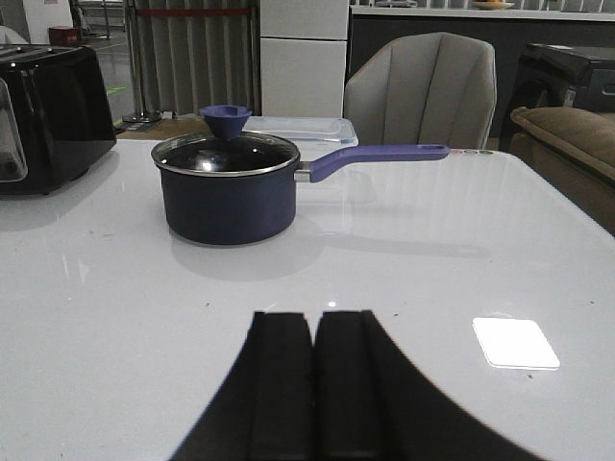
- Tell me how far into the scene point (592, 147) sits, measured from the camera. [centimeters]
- about 135.2 centimeters
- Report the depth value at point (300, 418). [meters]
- about 0.079 meters
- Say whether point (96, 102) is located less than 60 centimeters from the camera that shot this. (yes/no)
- no
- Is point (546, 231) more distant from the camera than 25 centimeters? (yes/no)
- yes
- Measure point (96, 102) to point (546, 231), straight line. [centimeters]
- about 69.1 centimeters
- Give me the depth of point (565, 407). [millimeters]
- about 340 millimeters
